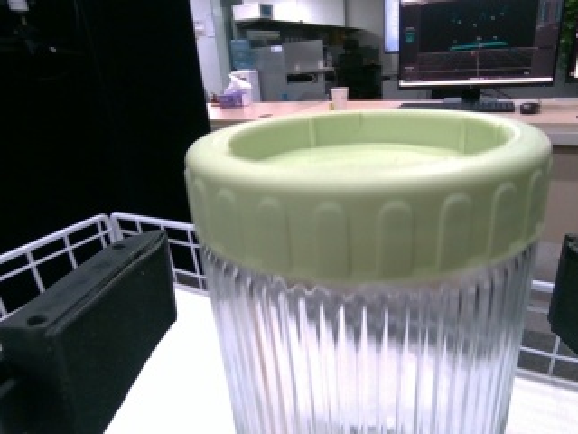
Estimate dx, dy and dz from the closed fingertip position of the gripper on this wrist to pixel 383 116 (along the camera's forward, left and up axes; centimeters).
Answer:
(1.6, -1.3, 3.9)

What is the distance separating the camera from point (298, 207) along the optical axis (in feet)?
0.207

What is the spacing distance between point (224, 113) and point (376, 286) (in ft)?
6.308

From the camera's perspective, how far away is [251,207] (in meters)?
0.068

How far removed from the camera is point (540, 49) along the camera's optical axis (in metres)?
1.400

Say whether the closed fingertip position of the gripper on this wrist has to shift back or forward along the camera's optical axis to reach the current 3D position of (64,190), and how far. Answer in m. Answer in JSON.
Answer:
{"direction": "forward", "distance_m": 1.248}

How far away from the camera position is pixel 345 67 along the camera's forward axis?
452.3 cm

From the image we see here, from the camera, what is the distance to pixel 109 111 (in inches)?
51.25

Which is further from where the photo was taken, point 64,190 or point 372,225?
point 64,190

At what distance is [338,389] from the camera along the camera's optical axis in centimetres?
7.8

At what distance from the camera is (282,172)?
0.213 ft

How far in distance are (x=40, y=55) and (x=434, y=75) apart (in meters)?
1.399

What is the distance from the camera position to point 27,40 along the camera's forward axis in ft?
3.875

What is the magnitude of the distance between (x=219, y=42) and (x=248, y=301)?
4895mm

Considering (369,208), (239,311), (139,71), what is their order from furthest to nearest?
(139,71) → (239,311) → (369,208)

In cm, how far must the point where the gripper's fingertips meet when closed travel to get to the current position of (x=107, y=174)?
143.4

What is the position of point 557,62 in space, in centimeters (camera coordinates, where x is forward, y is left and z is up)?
(139.7, -101.8, 58.7)

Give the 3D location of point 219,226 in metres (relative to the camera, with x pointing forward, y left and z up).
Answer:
(0.075, 0.013, -0.002)

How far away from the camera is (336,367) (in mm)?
76

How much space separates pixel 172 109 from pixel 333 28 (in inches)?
162.30

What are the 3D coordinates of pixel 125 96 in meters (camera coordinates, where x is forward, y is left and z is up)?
(1.329, 0.531, 0.393)

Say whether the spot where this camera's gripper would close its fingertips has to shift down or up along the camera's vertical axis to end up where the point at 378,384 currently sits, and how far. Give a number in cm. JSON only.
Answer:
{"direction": "down", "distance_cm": 2.6}

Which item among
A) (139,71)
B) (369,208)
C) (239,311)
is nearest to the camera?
(369,208)

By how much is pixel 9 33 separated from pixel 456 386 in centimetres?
148.8

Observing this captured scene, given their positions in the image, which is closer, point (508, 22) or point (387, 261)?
point (387, 261)

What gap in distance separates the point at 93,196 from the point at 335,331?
1.559 meters
